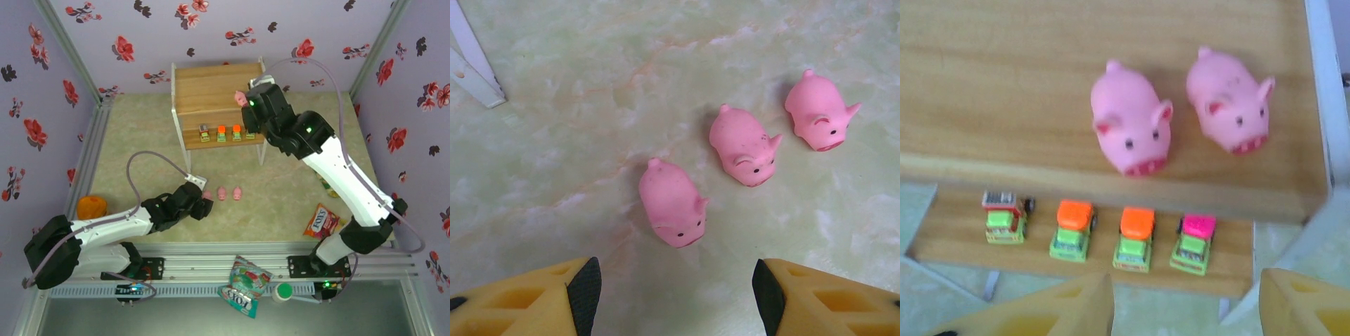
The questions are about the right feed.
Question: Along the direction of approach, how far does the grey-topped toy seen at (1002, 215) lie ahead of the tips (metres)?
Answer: 0.178m

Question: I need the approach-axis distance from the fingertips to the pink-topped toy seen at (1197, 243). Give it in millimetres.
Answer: 163mm

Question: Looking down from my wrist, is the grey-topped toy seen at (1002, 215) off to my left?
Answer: yes

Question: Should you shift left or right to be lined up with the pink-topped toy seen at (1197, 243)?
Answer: right

